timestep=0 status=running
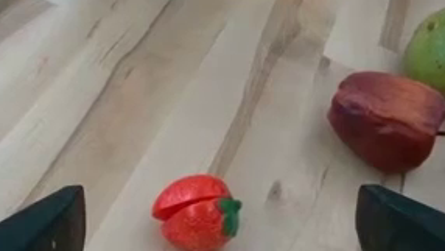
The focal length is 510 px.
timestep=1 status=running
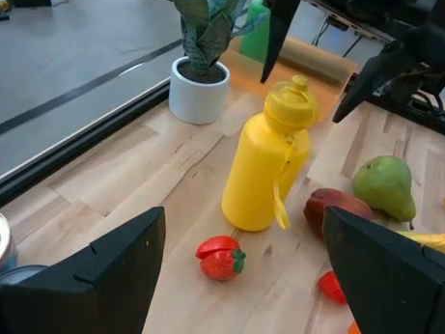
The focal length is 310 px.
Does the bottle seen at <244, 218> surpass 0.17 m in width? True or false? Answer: False
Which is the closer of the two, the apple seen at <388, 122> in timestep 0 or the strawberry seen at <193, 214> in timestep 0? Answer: The strawberry
